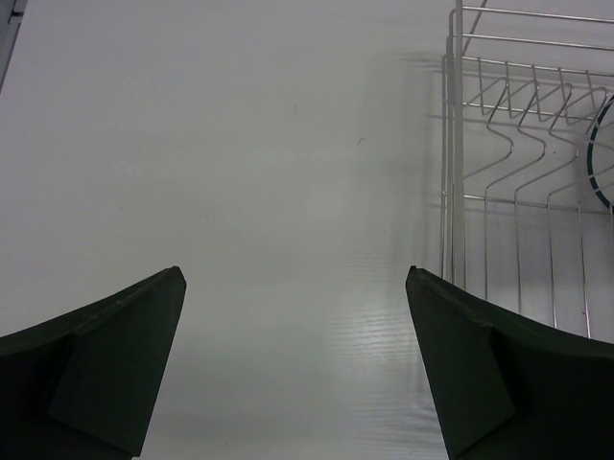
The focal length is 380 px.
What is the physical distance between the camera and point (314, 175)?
393 millimetres

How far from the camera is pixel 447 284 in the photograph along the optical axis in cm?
12.1

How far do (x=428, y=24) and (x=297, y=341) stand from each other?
40.8 cm

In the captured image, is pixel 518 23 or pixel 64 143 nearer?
pixel 64 143

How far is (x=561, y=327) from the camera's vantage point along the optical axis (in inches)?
13.58

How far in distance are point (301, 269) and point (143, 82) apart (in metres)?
0.287

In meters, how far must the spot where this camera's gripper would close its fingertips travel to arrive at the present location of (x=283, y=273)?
0.213

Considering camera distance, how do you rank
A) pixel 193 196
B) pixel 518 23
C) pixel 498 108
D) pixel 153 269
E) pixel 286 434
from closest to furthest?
pixel 286 434, pixel 153 269, pixel 193 196, pixel 498 108, pixel 518 23

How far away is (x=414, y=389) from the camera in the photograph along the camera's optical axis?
0.328 m

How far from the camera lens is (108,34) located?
0.453 meters

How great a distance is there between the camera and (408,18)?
1.527 feet

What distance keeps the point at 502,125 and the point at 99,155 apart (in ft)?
1.450

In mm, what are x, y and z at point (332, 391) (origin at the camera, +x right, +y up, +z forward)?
(19, -141, 327)

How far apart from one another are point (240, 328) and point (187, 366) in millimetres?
56

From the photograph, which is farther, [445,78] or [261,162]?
[445,78]

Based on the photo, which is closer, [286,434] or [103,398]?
[103,398]

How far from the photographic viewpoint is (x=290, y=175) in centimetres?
39.3

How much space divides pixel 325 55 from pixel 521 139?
0.795 feet

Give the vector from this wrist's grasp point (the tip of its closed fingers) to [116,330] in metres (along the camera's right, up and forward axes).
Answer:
(-0.045, -0.008, -0.050)

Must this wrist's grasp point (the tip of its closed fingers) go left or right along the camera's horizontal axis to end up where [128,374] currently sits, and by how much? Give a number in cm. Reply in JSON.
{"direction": "left", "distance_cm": 4.5}

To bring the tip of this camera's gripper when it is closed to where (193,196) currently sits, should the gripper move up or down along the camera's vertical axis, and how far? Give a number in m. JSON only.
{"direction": "up", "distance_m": 0.053}

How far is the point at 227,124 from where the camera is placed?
1.354 ft

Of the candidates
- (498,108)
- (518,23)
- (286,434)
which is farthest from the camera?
(518,23)

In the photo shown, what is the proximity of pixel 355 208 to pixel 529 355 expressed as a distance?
1.037 ft

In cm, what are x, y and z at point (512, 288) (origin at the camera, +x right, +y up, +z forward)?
(19.3, -5.6, 35.6)

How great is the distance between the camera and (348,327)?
34.5 cm

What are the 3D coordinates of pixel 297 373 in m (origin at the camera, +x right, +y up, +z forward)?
(-0.011, -0.126, 0.332)
